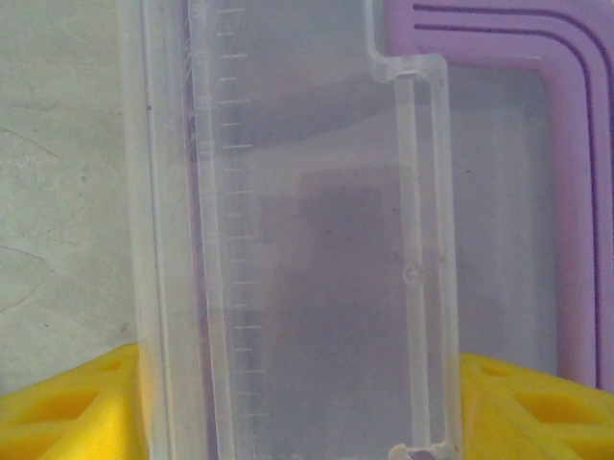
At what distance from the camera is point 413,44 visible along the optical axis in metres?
0.20

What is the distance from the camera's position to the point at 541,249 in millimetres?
222

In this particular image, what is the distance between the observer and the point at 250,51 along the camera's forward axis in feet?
0.67

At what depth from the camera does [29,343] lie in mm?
183

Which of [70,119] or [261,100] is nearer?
[70,119]

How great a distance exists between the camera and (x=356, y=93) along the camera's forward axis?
0.692 ft

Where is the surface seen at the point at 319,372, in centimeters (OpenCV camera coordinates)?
(1.0, 8.0, 21.4)

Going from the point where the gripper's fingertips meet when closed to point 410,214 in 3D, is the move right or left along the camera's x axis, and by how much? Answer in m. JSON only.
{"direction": "right", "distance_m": 0.061}

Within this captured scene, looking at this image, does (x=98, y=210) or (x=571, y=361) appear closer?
(x=98, y=210)

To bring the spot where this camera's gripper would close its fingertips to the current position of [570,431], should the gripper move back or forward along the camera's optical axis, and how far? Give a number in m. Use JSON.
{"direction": "back", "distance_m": 0.035}

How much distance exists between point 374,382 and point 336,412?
0.03 m

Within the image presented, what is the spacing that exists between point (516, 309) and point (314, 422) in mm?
136

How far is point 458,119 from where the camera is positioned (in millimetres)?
214

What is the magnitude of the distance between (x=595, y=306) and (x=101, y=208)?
268mm

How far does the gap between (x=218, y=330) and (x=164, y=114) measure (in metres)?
0.12

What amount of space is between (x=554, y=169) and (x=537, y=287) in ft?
0.23

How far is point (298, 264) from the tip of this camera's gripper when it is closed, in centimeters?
12.2

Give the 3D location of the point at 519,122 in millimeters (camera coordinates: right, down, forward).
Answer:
(127, -64, 218)

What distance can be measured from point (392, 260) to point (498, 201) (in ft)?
0.23

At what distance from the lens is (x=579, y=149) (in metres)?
0.21

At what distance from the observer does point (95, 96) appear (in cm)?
18.2

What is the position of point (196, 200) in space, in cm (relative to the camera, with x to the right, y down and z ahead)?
(-5.7, -1.7, 20.4)

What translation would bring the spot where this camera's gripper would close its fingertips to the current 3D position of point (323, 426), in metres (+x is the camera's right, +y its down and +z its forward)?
(0.012, 0.076, 0.121)

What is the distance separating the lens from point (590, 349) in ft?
0.67
